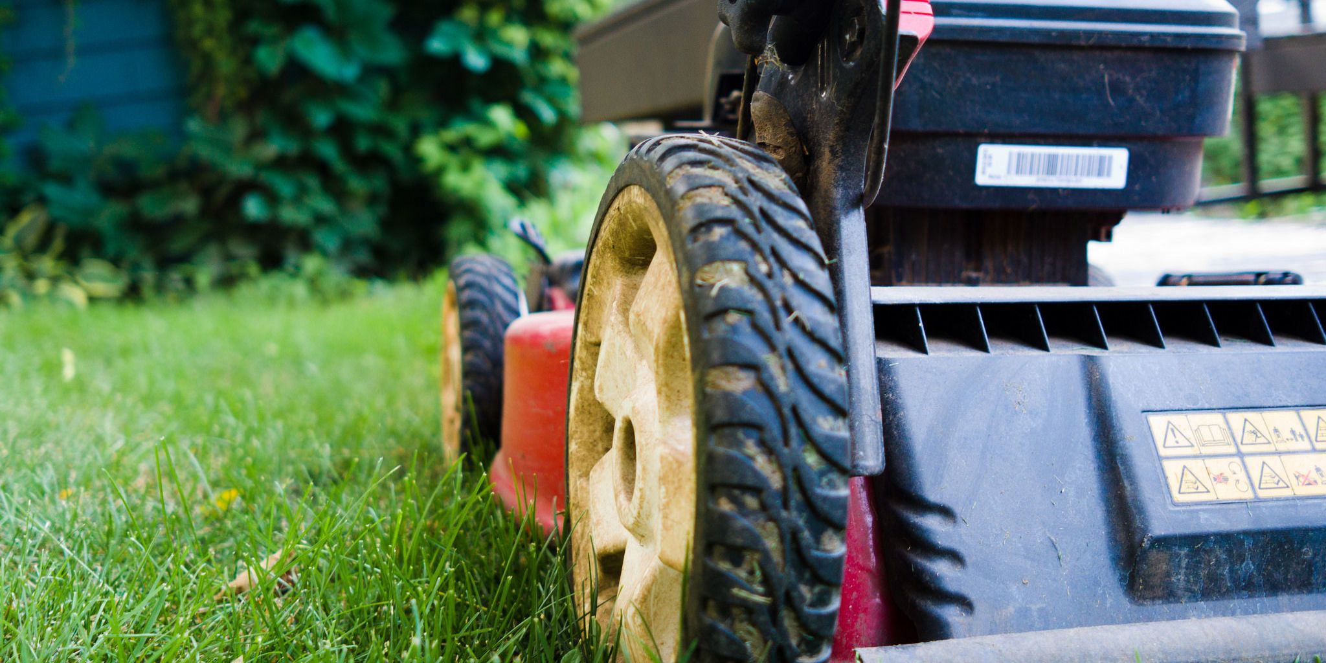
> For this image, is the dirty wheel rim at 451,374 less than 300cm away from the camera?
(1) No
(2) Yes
(2) Yes
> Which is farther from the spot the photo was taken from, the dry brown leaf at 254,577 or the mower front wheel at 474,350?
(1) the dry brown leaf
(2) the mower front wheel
(2) the mower front wheel
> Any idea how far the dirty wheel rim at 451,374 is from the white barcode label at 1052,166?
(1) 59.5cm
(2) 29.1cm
(1) 59.5cm
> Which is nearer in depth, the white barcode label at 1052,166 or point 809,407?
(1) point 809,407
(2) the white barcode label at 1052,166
(1) point 809,407
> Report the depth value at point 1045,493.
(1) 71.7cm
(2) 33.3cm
(1) 71.7cm
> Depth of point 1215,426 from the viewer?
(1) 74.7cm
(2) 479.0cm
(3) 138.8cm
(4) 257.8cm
(1) 74.7cm
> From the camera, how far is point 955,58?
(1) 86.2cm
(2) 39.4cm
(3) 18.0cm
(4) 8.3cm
(1) 86.2cm
